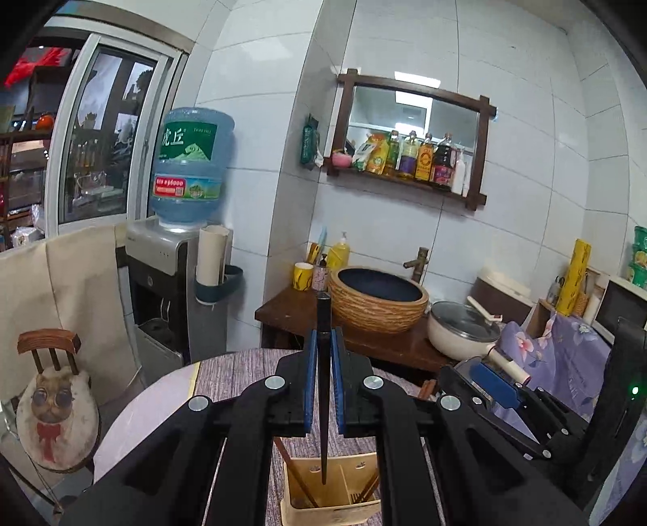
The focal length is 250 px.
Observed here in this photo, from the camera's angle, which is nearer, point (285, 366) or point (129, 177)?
point (285, 366)

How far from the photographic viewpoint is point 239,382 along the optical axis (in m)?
0.500

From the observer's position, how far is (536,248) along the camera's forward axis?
2.940ft

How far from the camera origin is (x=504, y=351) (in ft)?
2.067

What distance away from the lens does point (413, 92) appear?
87.9 cm

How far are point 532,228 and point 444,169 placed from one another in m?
0.572

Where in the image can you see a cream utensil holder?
(297, 505)

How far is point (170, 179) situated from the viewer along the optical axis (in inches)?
24.25

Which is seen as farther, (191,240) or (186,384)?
(191,240)

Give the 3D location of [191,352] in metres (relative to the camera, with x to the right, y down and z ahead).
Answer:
(-0.479, 0.293, 0.771)

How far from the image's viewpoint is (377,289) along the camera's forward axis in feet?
3.437

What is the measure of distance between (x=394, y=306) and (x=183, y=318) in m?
0.681

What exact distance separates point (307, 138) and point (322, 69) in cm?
36.3

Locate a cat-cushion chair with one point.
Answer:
[56,412]

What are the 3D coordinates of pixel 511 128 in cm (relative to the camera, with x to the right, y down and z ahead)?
(90.7, -69.0, 79.0)

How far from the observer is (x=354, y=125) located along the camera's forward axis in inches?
40.18

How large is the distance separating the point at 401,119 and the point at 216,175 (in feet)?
2.759

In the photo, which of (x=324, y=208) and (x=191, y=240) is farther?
(x=324, y=208)

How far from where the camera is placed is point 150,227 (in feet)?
2.241
